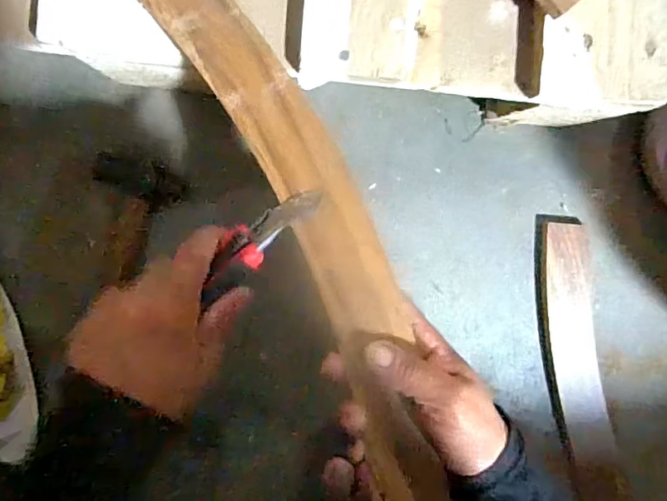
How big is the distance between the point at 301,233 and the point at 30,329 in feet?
0.963

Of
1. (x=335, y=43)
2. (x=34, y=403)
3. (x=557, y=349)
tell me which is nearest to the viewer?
(x=335, y=43)

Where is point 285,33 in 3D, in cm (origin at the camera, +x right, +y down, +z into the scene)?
(-3.4, -15.6, 33.7)

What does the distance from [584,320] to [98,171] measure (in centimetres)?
48.3

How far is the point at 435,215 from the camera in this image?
1.590 ft

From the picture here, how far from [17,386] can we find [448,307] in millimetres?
388

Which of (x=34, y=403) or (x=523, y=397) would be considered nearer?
(x=34, y=403)

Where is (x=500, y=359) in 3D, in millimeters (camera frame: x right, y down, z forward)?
(167, 106, 504)

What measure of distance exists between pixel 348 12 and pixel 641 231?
1.271 ft

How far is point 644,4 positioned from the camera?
34.1 centimetres

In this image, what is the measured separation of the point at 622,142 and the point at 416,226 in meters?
0.234

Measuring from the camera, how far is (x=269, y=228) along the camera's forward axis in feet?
0.979

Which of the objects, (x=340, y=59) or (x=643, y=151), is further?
(x=643, y=151)

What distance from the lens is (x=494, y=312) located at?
0.500 m

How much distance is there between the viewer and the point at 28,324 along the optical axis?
0.445 metres

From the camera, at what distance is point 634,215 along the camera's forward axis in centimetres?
50.3

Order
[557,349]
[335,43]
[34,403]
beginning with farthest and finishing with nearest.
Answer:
[557,349] → [34,403] → [335,43]

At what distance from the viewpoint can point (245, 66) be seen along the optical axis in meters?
0.297

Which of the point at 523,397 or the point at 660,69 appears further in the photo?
the point at 523,397

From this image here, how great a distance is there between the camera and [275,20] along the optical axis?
334 mm

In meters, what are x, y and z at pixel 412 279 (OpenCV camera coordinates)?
(0.078, 0.025, 0.488)

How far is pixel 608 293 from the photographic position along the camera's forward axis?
19.91 inches

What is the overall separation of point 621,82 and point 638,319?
0.903 feet
